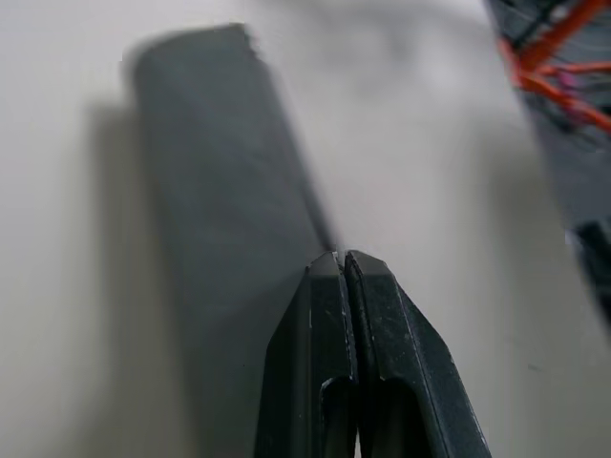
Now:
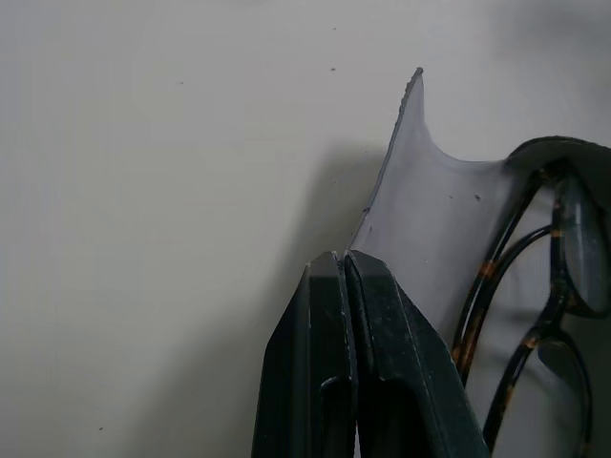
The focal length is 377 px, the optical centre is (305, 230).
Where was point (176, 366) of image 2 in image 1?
out of view
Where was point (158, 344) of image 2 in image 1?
out of view
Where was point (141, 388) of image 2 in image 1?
out of view
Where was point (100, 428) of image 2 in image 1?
out of view
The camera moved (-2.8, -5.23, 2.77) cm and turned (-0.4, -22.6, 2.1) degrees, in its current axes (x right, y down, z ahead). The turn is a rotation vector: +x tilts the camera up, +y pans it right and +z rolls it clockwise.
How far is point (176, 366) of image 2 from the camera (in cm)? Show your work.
In image 1: out of view, so can't triangulate
Estimated depth ≈ 12.6 cm
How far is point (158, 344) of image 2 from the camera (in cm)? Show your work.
In image 1: out of view, so can't triangulate
Estimated depth ≈ 12.9 cm
